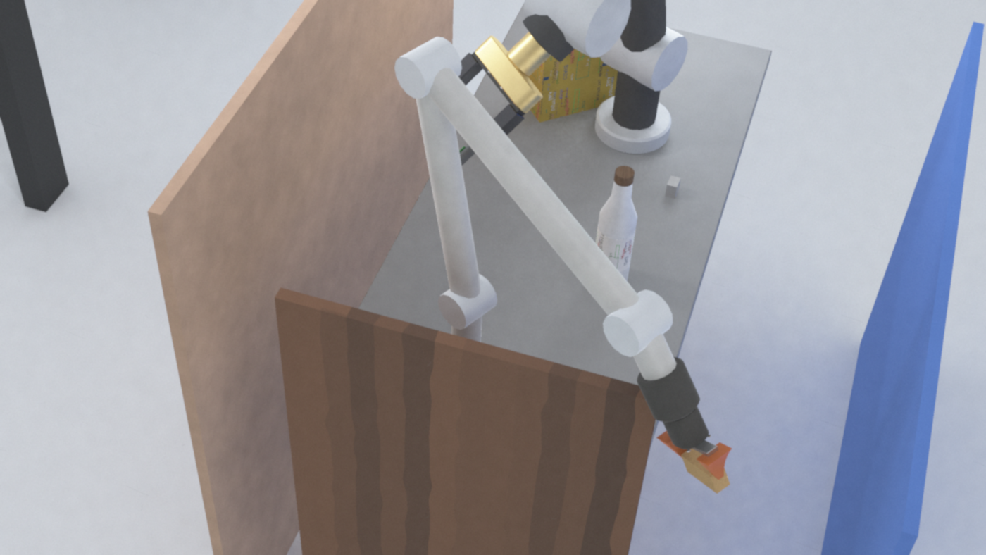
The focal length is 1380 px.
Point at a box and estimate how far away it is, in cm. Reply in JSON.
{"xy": [703, 472], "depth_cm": 174.2}
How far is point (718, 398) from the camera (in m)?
3.085
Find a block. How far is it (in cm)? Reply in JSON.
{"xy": [672, 186], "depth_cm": 240.2}
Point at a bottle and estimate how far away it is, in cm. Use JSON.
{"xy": [618, 222], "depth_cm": 215.5}
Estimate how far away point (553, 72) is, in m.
2.475
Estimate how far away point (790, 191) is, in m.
3.575
